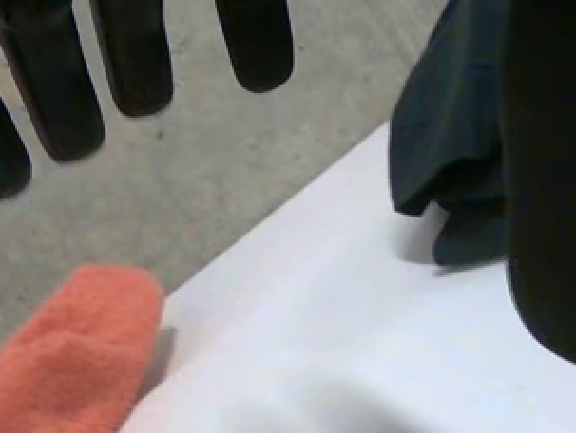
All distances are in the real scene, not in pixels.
Question: Calculate the distance from the spot at pixel (23, 359) to the spot at pixel (291, 188).
Answer: About 29.2cm.

Question: Depth of the spot at pixel (88, 430) from the viewer?
Answer: About 34.2cm.

Question: Estimate how far from the lens the spot at pixel (213, 299) is.
Answer: About 47.9cm.

Question: How far are the spot at pixel (223, 350) and the spot at pixel (88, 430) from each other?
Answer: About 7.7cm.

Question: Quick one: depth of the spot at pixel (223, 350)?
Answer: About 37.5cm.

